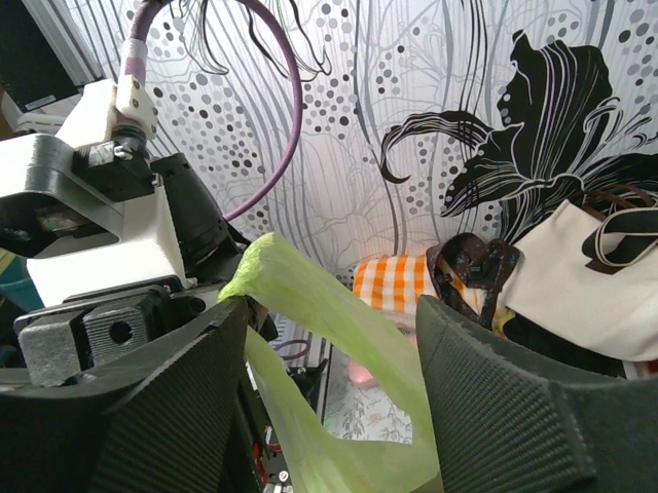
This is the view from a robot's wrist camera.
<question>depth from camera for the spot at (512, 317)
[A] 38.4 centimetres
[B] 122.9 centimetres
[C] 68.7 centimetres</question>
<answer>C</answer>
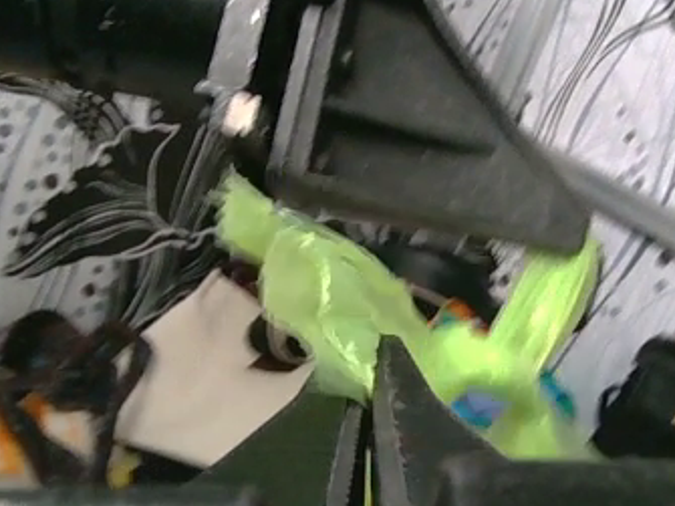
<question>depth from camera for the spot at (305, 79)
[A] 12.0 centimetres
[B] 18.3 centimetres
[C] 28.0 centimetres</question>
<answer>B</answer>
